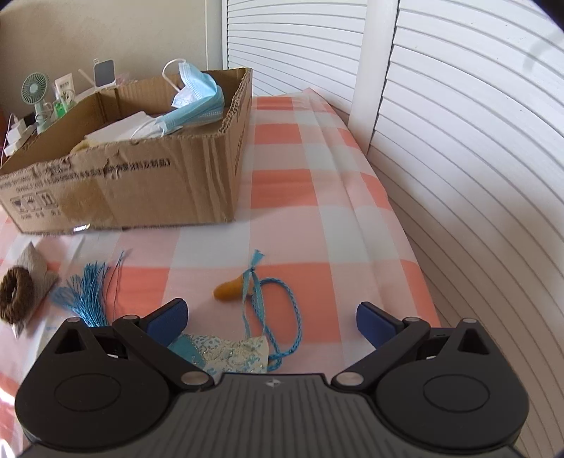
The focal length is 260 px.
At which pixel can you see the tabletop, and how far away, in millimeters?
(338,218), 204 millimeters

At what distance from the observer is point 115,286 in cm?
16.3

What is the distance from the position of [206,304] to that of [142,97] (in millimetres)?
341

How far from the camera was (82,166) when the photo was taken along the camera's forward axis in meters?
0.143

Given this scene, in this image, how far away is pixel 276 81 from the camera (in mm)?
565

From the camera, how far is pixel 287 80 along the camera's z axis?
520 mm

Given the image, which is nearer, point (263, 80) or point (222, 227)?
point (222, 227)

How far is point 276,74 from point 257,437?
67.7 cm

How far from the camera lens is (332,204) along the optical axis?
21.6cm

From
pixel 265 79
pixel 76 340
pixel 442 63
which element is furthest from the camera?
pixel 265 79

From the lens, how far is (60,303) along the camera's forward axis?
147 millimetres

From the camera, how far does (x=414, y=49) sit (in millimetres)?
200

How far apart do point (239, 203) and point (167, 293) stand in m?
0.096

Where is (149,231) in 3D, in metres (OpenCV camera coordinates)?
(-0.100, -0.008, 0.198)

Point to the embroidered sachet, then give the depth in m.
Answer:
(229, 354), 0.134 m

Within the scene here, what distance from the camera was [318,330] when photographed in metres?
0.144

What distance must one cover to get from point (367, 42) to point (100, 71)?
695mm

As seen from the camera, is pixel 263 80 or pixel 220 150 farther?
pixel 263 80

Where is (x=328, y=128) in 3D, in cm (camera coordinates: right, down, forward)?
(7.4, -15.1, 32.2)
